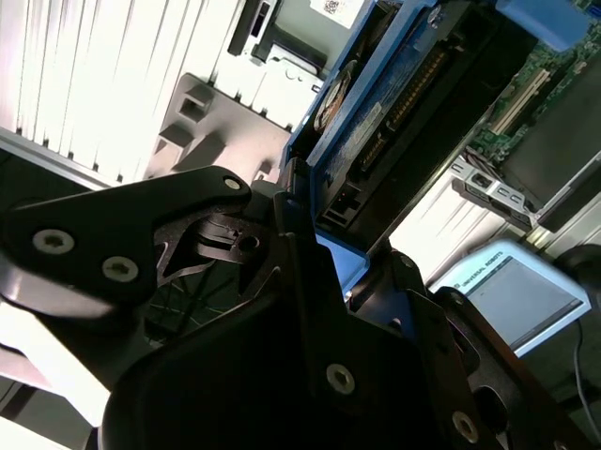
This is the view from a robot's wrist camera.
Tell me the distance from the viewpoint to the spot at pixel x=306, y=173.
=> roughly 15.1 cm
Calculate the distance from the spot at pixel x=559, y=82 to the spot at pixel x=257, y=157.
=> roughly 38.9 cm
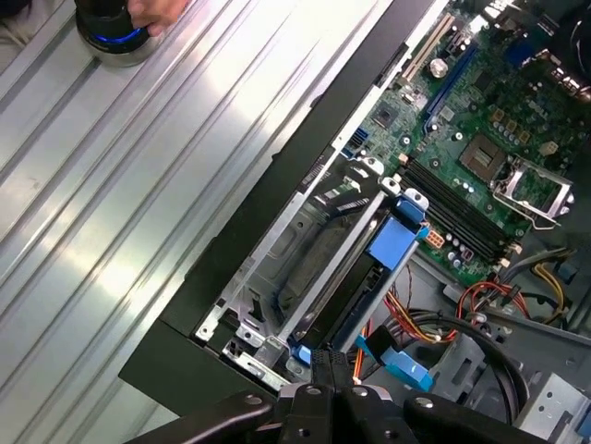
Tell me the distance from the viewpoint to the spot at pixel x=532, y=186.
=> roughly 39.7 cm
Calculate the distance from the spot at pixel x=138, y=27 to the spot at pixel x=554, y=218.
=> roughly 44.5 cm
